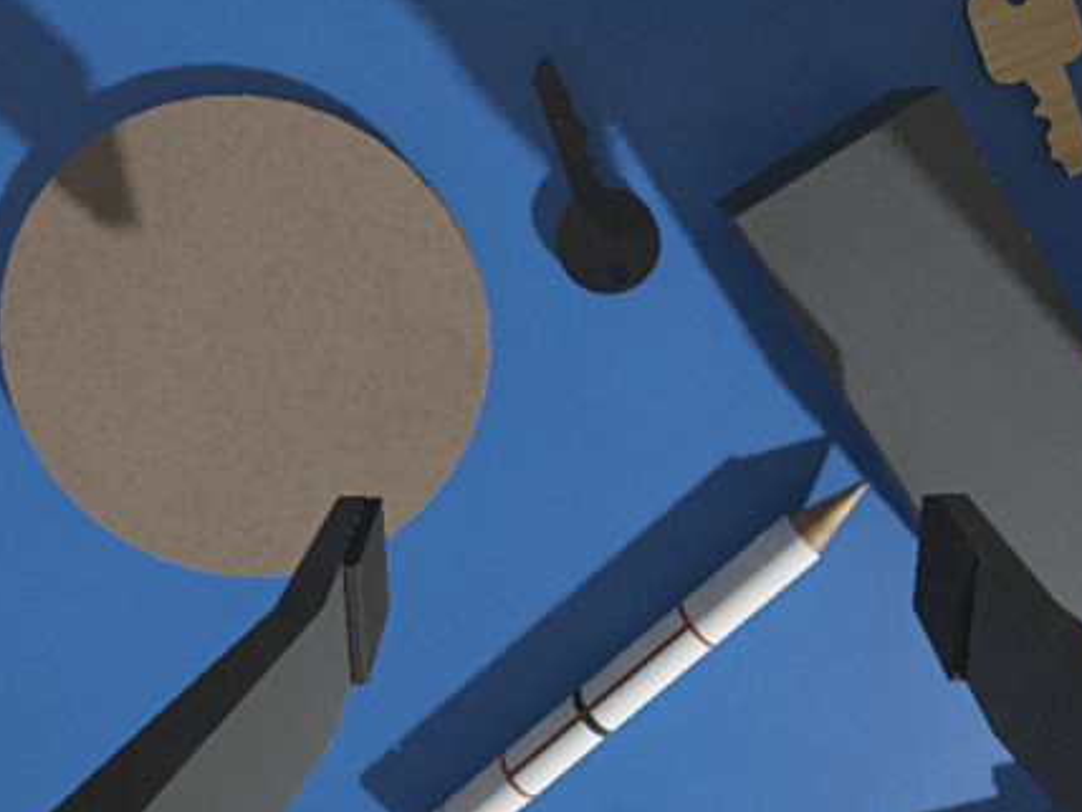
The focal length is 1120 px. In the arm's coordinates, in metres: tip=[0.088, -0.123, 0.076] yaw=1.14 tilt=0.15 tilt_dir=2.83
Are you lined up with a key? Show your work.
Key: at (595, 208)
Going straight down, the gripper lands at: (642, 464)
Gap right in the picture ≈ -0.009 m
Gap up in the picture ≈ 0.050 m
Picture right, in the arm's axes = (cos(yaw), sin(yaw)) = (cos(1.14), sin(1.14)) = (0.418, 0.909)
Picture up, in the arm's axes = (-sin(yaw), cos(yaw)) = (-0.909, 0.418)
Move = gap right × picture right + gap up × picture up = -0.009 × (0.418, 0.909) + 0.050 × (-0.909, 0.418) = (-0.049, 0.013) m
Target = tip + move = (0.088, -0.123) + (-0.049, 0.013) = (0.039, -0.110) m
Length of the move = √((-0.049)² + 0.013²) = 0.051 m
Lined up (within 0.02 m)? 0.051 ≥ 0.02, so no
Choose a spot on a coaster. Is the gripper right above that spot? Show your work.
Coaster: at (241, 330)
Going straight down, the gripper lands at: (642, 464)
Gap right in the picture ≈ -0.076 m
Gap up in the picture ≈ 0.028 m
Picture right, in the arm's axes = (cos(yaw), sin(yaw)) = (cos(1.14), sin(1.14)) = (0.418, 0.909)
Picture up, in the arm's axes = (-sin(yaw), cos(yaw)) = (-0.909, 0.418)
Move = gap right × picture right + gap up × picture up = -0.076 × (0.418, 0.909) + 0.028 × (-0.909, 0.418) = (-0.057, -0.057) m
Target = tip + move = (0.088, -0.123) + (-0.057, -0.057) = (0.031, -0.180) m
Length of the move = √((-0.057)² + (-0.057)²) = 0.081 m
Lined up (within 0.02 m)? 0.081 ≥ 0.02, so no
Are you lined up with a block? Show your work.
Block: at (961, 347)
Going straight down, the gripper lands at: (642, 464)
Gap right in the picture ≈ 0.050 m
Gap up in the picture ≈ 0.030 m
Picture right, in the arm's axes = (cos(yaw), sin(yaw)) = (cos(1.14), sin(1.14)) = (0.418, 0.909)
Picture up, in the arm's axes = (-sin(yaw), cos(yaw)) = (-0.909, 0.418)
Move = gap right × picture right + gap up × picture up = 0.050 × (0.418, 0.909) + 0.030 × (-0.909, 0.418) = (-0.006, 0.058) m
Target = tip + move = (0.088, -0.123) + (-0.006, 0.058) = (0.082, -0.065) m
Length of the move = √((-0.006)² + 0.058²) = 0.058 m
Lined up (within 0.02 m)? 0.058 ≥ 0.02, so no
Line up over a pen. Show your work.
Pen: at (625, 684)
Going straight down, the gripper lands at: (642, 464)
Gap right in the picture ≈ -0.004 m
Gap up in the picture ≈ -0.040 m
Picture right, in the arm's axes = (cos(yaw), sin(yaw)) = (cos(1.14), sin(1.14)) = (0.418, 0.909)
Picture up, in the arm's axes = (-sin(yaw), cos(yaw)) = (-0.909, 0.418)
Move = gap right × picture right + gap up × picture up = -0.004 × (0.418, 0.909) + (-0.040) × (-0.909, 0.418) = (0.035, -0.020) m
Target = tip + move = (0.088, -0.123) + (0.035, -0.020) = (0.123, -0.143) m
Length of the move = √(0.035² + (-0.020)²) = 0.040 m
Lined up before the move (within 0.02 m)? 0.040 ≥ 0.02, so no
